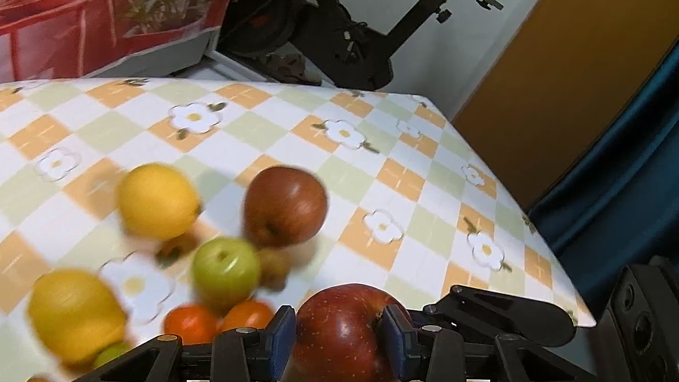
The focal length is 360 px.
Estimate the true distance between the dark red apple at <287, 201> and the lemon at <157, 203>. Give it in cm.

9.2 cm

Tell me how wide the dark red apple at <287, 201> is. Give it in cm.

6.3 cm

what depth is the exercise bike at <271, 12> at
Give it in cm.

112.0 cm

